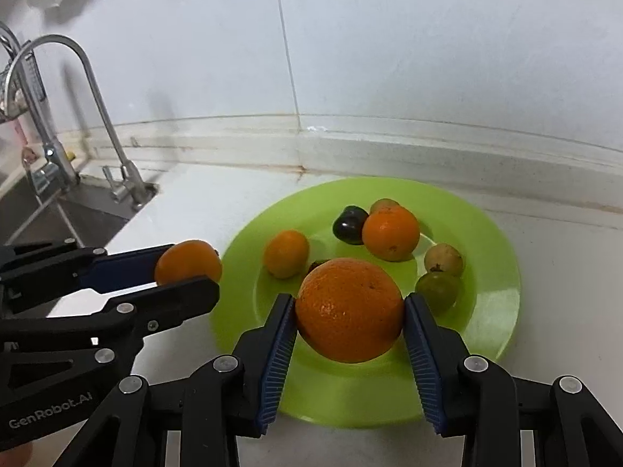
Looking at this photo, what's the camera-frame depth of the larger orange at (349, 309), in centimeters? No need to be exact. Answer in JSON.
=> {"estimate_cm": 11}
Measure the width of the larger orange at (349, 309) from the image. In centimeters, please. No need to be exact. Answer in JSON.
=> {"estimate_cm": 4}
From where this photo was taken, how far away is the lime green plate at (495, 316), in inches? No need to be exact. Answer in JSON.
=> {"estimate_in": 7}
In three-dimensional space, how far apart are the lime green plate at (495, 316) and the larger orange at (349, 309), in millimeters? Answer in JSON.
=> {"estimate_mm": 125}
